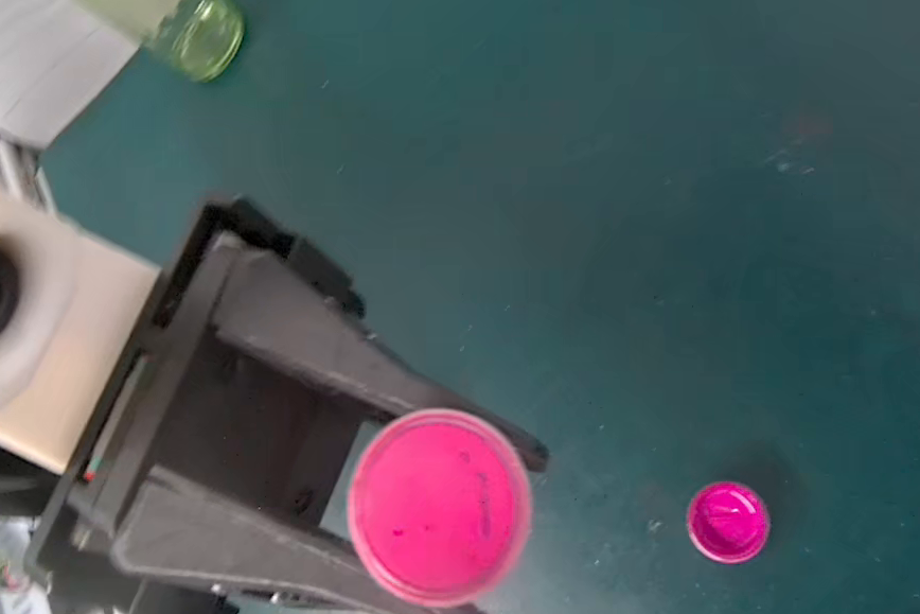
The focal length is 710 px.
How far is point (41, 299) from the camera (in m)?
0.128
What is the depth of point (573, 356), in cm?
38.3
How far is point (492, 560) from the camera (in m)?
0.125
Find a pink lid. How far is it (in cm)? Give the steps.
Location: (438, 487)
Endpoints: (356, 548), (522, 466)
Size in pixels = √((522 - 356)² + (548 - 466)²) = 185 px
True size ≈ 3.3 cm
Depth = focal length × true size / size in pixels = 710 × 3.3 / 185 = 12.7 cm
